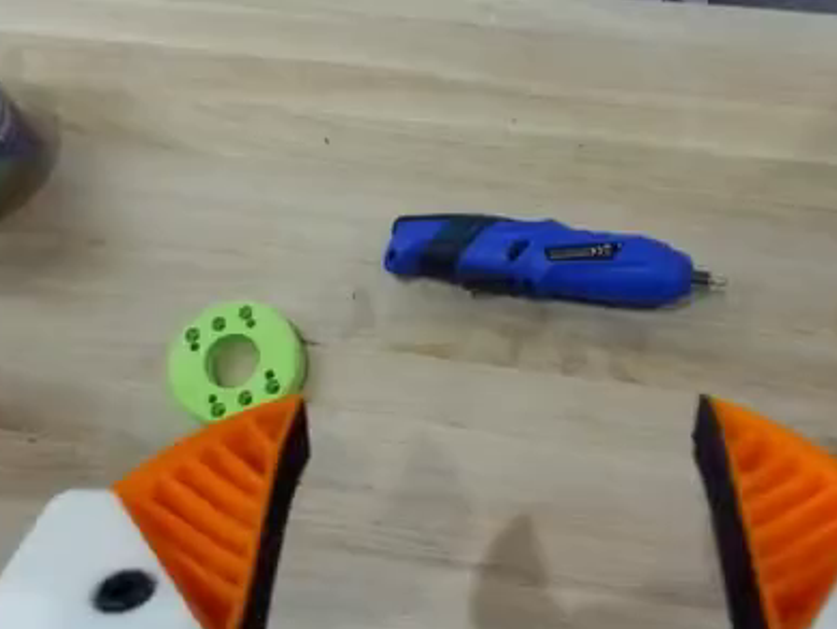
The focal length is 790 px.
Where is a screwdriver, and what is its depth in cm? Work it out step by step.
Pixel: (536, 261)
Opposite edges: (388, 242), (711, 278)
Span in the image = √((711 - 388)² + (278 - 242)²) = 325 px
Physical span ≈ 22.2 cm
Distance = focal length · physical span / span in the image = 790 · 22.2 / 325 = 54.0 cm
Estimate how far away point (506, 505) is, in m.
0.510
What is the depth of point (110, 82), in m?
0.618
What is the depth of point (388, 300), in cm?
55.4
